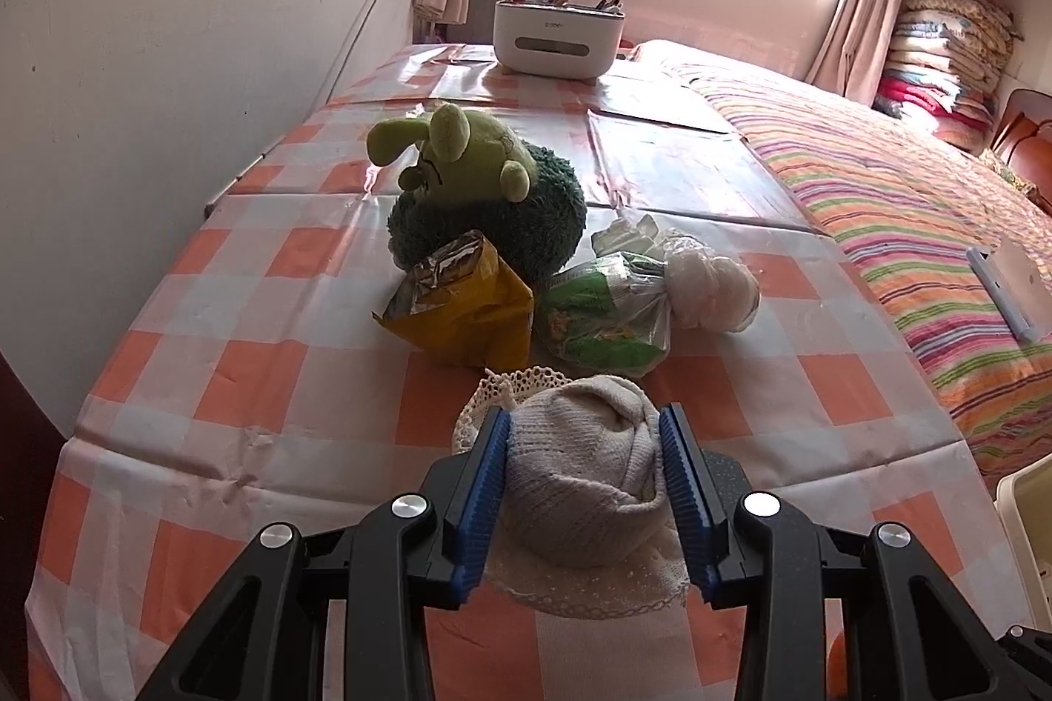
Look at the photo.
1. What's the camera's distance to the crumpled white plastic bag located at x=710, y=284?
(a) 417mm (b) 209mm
b
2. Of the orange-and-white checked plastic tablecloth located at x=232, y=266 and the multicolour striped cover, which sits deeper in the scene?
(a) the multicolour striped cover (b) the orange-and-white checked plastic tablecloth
a
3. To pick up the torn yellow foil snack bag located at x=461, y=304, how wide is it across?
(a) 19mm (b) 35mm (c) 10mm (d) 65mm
d
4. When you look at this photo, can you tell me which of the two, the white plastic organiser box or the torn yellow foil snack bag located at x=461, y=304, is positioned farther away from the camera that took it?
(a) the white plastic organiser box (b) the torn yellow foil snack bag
a
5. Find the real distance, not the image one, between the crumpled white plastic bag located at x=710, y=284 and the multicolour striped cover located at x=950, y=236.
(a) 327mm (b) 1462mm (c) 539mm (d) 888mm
c
